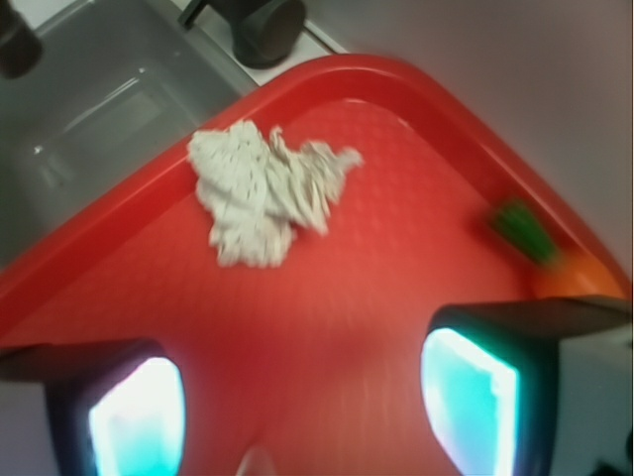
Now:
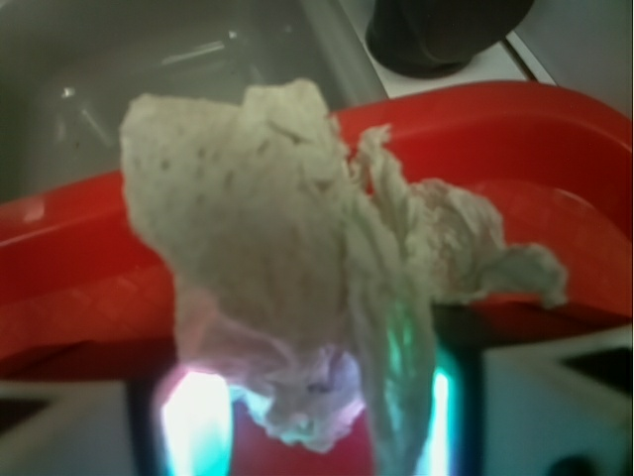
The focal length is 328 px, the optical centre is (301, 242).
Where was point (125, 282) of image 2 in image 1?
[170, 211]
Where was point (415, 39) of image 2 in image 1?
[257, 51]
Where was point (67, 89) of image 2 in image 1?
[37, 147]
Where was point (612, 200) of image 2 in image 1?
[370, 95]
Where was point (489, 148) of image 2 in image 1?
[306, 94]
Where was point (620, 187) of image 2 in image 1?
[370, 88]
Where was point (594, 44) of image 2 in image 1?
[348, 17]
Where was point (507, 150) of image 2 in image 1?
[314, 92]
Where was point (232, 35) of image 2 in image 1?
[141, 70]
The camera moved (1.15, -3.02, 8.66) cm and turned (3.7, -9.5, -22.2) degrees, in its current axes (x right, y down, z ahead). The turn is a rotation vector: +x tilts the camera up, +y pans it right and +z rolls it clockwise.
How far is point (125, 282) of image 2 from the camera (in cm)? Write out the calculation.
Match in image 1: (170, 211)
Lens distortion: small
With the camera's turn undone = (170, 211) rotated by (-3.7, 9.5, 22.2) degrees = (245, 198)
Shift in x = 245 - 125 = 120 px
Pixels from centre = 245 - 301 = -56 px
Depth = (focal length * move right - pixels from centre * move ahead) / shift = (328 * 1.15 - (-56) * 8.66) / 120 = (377.2 - (-484.96)) / 120 = 862.16 / 120 = 7.2 cm
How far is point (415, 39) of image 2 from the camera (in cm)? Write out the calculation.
Match in image 1: (257, 51)
Lens distortion: too large to triangulate
Depth: about 8.5 cm
